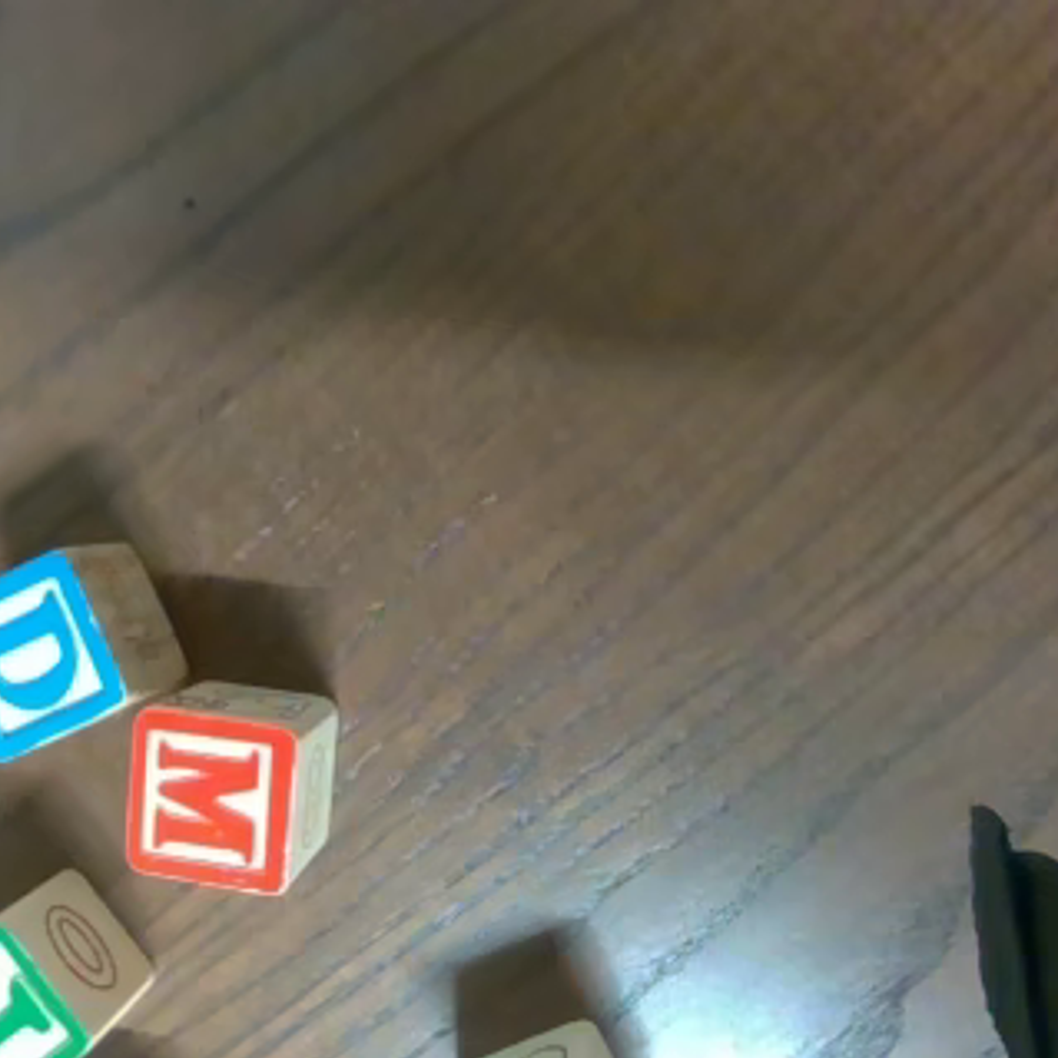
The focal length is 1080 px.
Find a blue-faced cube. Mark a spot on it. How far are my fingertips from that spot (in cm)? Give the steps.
Where the fingertips would meet: at (398, 987), depth ≈ 9.5 cm
Blue-faced cube: at (61, 648), depth ≈ 19.2 cm
Ahead = object depth − fingertip depth = 19.2 − 9.5 = 9.7 cm
Right of the fingertips ≈ -6.0 cm
Down from the fingertips ≈ -2.5 cm
Distance = √(ahead² + right² + down²) = √(9.7² + (-6.0)² + (-2.5)²) = 11.7 cm
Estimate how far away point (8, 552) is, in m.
0.23
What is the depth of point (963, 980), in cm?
19.4
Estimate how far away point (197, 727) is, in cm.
18.8
